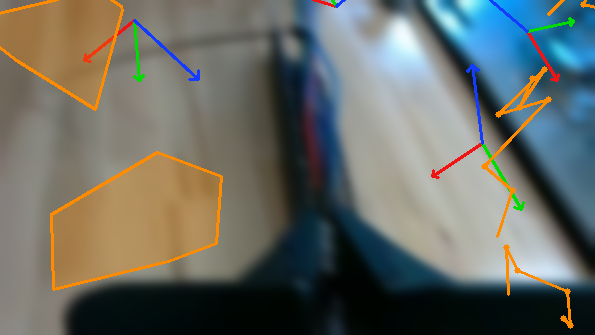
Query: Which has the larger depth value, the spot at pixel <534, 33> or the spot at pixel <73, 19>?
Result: The spot at pixel <534, 33>
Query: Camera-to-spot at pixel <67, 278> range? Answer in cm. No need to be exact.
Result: About 21 cm
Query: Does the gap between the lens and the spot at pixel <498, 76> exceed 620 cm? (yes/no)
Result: No
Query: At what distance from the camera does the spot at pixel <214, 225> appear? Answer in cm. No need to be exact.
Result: About 26 cm
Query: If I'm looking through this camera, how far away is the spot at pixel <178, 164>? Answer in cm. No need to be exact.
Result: About 28 cm
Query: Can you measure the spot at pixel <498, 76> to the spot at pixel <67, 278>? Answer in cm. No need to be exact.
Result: About 318 cm
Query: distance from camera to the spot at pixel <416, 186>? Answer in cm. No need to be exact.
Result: About 36 cm
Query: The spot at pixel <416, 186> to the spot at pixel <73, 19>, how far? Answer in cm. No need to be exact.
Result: About 42 cm
